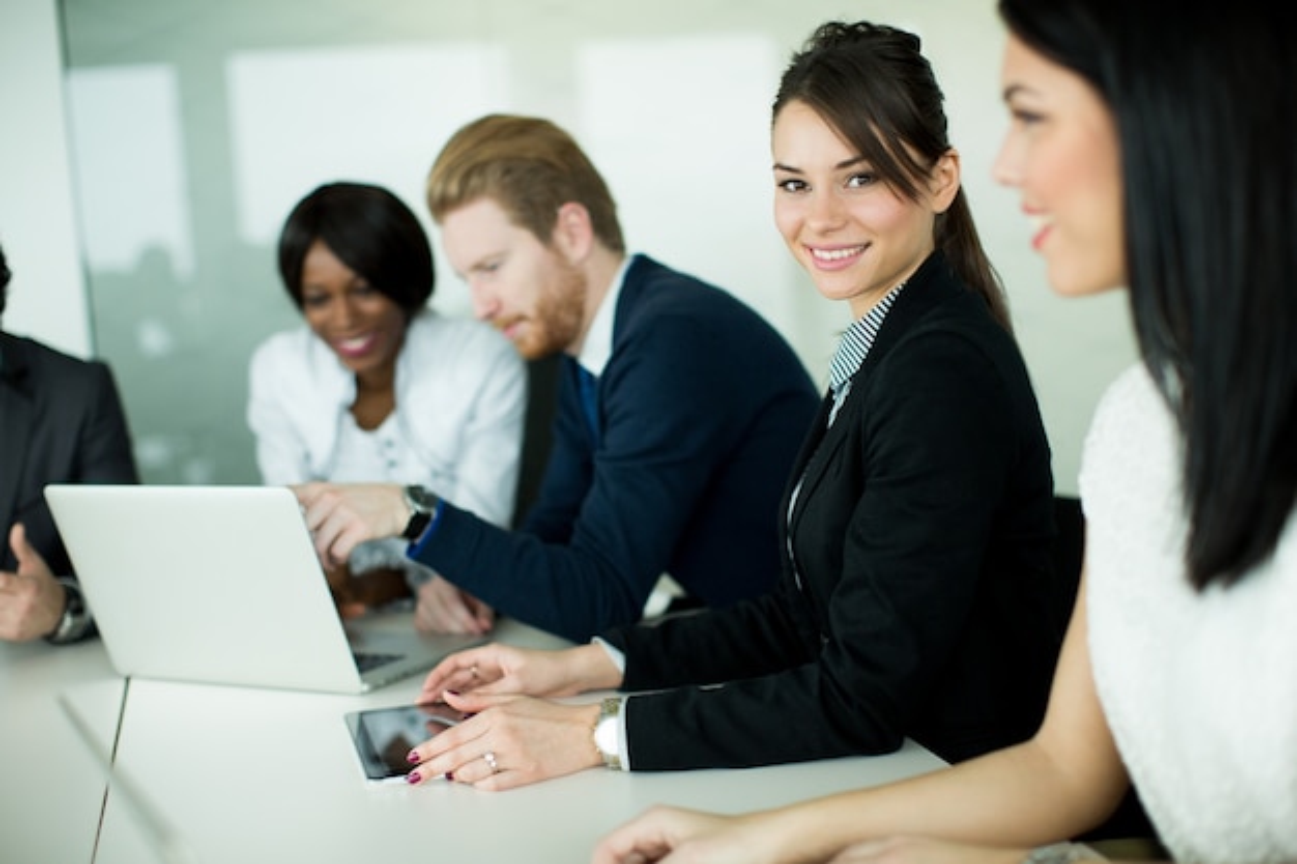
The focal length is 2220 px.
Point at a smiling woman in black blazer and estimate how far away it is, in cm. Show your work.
Position in the image: (852, 502)
Opposite edges: (722, 763), (939, 92)
Apparent size = √((939 - 722)² + (763 - 92)²) = 705 px
True size ≈ 64.5 cm
Distance from the camera = focal length · true size / apparent size = 2220 · 64.5 / 705 = 203.1 cm
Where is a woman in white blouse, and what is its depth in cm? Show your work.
Position in the image: (386, 390)
Opposite edges: (332, 183), (452, 630)
Apparent size = √((452 - 332)² + (630 - 183)²) = 463 px
True size ≈ 62.1 cm
Distance from the camera = focal length · true size / apparent size = 2220 · 62.1 / 463 = 297.8 cm
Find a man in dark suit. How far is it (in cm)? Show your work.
Position in the image: (622, 407)
Opposite edges: (519, 117), (639, 614)
Apparent size = √((639 - 519)² + (614 - 117)²) = 511 px
True size ≈ 58.8 cm
Distance from the camera = focal length · true size / apparent size = 2220 · 58.8 / 511 = 255.5 cm
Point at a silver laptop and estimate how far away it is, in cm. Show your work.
Position in the image: (224, 589)
Opposite edges: (54, 519), (427, 668)
Apparent size = √((427 - 54)² + (668 - 519)²) = 402 px
True size ≈ 40.6 cm
Distance from the camera = focal length · true size / apparent size = 2220 · 40.6 / 402 = 224.2 cm
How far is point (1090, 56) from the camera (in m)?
1.61
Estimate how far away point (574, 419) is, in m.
2.75
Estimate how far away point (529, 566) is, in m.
2.37
